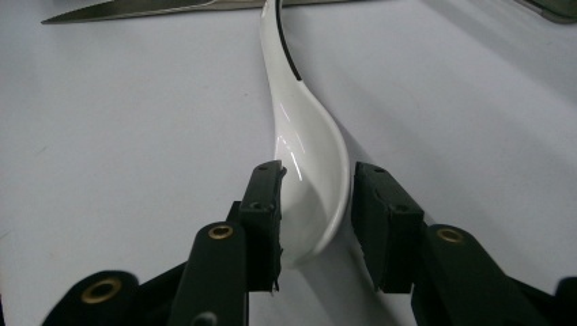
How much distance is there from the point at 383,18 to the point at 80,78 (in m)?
0.17

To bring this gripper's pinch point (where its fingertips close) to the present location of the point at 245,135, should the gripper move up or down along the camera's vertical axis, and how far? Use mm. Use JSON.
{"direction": "up", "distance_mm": 21}

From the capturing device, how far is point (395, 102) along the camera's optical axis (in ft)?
0.42

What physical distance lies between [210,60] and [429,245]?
13.7 centimetres

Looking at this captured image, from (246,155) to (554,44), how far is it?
5.50 inches

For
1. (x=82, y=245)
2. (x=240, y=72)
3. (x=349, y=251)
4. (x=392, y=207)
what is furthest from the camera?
(x=240, y=72)

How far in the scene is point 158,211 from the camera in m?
0.12

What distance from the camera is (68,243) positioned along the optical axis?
0.12 m

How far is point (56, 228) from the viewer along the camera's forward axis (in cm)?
12.9

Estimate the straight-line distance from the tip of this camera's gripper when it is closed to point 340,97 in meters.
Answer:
0.05

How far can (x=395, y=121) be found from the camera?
123 mm

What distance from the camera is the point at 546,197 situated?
102 mm

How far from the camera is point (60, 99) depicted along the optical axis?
162 millimetres

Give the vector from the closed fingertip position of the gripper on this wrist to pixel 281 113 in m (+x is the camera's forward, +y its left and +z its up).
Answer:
(0.012, 0.012, 0.030)

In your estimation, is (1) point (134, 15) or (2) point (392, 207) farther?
(1) point (134, 15)

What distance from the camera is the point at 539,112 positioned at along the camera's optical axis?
0.11m

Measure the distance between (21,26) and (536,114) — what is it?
0.971 ft

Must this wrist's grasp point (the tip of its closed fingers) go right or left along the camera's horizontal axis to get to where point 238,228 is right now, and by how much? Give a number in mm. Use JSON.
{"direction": "left", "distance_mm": 20}

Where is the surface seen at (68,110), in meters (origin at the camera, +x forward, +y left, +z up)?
(0.157, 0.118, 0.029)

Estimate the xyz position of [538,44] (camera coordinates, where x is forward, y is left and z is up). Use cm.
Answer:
(12.7, -10.8, 5.2)

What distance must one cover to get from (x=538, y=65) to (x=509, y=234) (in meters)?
0.07

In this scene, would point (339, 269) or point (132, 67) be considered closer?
point (339, 269)

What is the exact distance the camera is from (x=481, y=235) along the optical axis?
0.329ft

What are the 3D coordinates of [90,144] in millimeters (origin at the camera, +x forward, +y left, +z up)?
(145, 98, 10)

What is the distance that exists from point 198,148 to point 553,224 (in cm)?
13.7

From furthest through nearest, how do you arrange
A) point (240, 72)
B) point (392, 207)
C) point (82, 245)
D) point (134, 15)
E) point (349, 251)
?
point (134, 15)
point (240, 72)
point (82, 245)
point (349, 251)
point (392, 207)

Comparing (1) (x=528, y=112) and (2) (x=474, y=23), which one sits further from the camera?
(2) (x=474, y=23)
